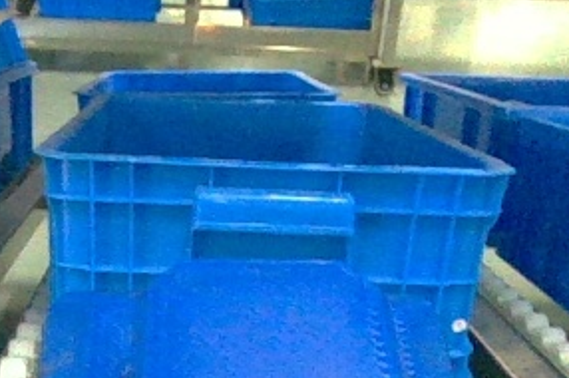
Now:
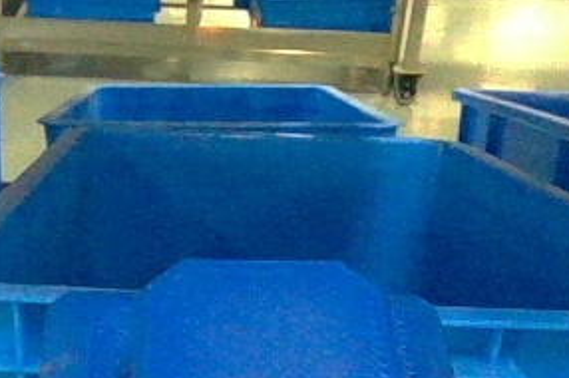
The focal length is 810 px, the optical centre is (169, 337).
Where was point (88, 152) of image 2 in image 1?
[110, 112]
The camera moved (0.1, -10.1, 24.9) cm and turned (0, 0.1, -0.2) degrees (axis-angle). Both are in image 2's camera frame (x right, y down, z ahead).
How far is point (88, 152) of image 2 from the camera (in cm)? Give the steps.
Match in image 1: (110, 112)
Lens distortion: small
Corrected for the turn = (110, 112) rotated by (0, -0.1, 0.2) degrees = (109, 112)
Shift in y = 112 - 152 = -40 px
Pixels from centre = 112 - 337 = -225 px
Depth = (focal length * move down - pixels from centre * move ahead) / shift = (810 * (-10.1) - (-225) * 24.9) / (-40) = (-8181 - (-5602.5)) / (-40) = -2578.5 / (-40) = 64.5 cm
